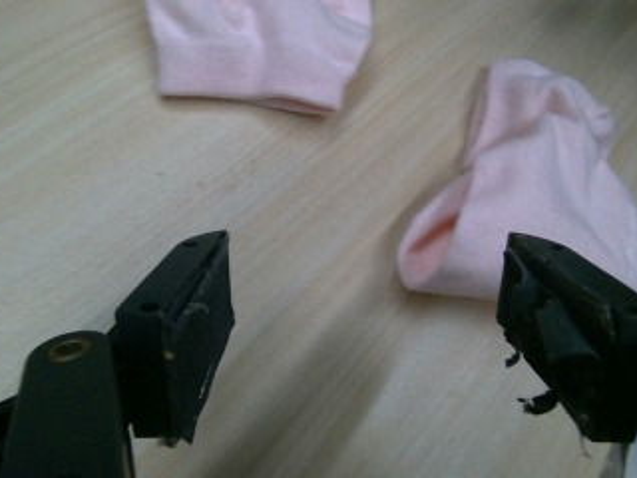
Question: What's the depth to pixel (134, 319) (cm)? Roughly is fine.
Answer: Maybe 7 cm.

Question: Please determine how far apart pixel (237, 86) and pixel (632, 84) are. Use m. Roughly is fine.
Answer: Just about 0.20 m.

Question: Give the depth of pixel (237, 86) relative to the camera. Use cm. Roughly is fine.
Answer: About 15 cm.

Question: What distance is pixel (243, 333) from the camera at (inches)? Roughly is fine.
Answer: Its depth is about 5 in.

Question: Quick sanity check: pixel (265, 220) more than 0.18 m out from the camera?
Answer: no

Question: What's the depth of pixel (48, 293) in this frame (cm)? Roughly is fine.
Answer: Estimated at 12 cm.

